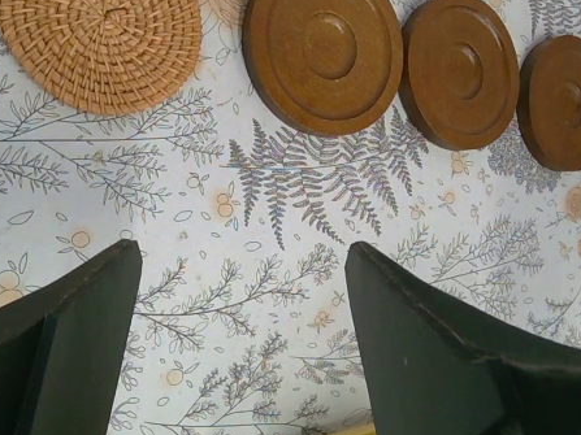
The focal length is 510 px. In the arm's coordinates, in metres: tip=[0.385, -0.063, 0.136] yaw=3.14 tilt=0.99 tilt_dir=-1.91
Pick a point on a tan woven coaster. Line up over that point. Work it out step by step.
Tan woven coaster: pixel (96, 8)
Going straight down, the gripper lands at: (136, 231)
Error right in the image ≈ -0.023 m
Error up in the image ≈ 0.110 m
Image right, in the arm's axes = (cos(yaw), sin(yaw)) = (cos(3.14), sin(3.14)) = (-1.000, 0.002)
Image up, in the arm's axes = (-sin(yaw), cos(yaw)) = (-0.002, -1.000)
Move = error right * image right + error up * image up = -0.023 * (-1.000, 0.002) + 0.110 * (-0.002, -1.000) = (0.023, -0.110) m
Target = tip + move = (0.385, -0.063) + (0.023, -0.110) = (0.408, -0.173) m
Distance to move = sqrt(0.023^2 + (-0.110)^2) = 0.112 m
Lined up to begin with (within 0.02 m)? 0.112 >= 0.02, so no
